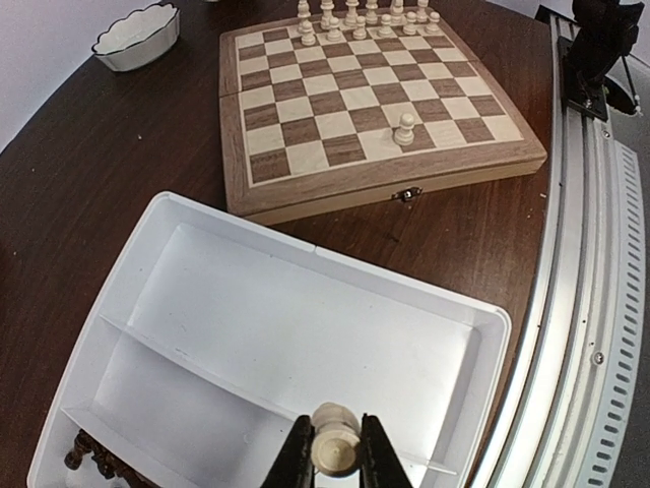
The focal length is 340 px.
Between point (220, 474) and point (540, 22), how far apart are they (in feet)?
2.429

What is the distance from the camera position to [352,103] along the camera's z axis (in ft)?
0.953

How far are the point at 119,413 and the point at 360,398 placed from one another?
0.599 feet

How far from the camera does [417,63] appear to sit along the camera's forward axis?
317 millimetres

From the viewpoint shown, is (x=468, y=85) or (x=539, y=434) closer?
(x=539, y=434)

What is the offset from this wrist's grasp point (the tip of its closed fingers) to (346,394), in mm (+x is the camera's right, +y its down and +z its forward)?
(7, 40, 120)

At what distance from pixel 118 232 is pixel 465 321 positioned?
11.92 inches

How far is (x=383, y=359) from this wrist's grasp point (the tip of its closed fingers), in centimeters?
13.5

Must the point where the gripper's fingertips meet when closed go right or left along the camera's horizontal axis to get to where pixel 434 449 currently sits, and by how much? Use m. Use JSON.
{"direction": "right", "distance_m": 0.065}

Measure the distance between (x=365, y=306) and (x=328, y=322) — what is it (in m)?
0.028

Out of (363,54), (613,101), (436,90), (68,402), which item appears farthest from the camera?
(613,101)

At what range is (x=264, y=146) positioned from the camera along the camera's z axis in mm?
272

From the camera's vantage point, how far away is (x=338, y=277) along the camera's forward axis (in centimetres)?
23.7

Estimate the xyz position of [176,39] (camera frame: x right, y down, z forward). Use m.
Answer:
(-0.231, -0.314, 0.394)

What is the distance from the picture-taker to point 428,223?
26.7 cm

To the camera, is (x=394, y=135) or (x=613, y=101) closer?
(x=394, y=135)

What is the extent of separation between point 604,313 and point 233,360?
303mm

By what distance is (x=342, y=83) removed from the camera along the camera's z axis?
0.302 metres

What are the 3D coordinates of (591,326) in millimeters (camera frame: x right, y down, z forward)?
(213, 60, 223)

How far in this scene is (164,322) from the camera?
0.769ft

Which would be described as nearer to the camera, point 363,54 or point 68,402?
point 68,402

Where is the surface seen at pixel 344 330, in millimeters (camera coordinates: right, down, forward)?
(7, 52, 231)

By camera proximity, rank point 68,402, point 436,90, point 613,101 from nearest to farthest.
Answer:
point 68,402 < point 436,90 < point 613,101

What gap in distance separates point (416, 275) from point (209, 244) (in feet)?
0.534

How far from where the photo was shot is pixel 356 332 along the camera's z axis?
0.756 feet

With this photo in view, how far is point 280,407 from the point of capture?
20.9 cm

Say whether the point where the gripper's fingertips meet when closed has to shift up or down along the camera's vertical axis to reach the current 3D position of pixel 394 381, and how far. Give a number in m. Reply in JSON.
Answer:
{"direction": "down", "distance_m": 0.032}
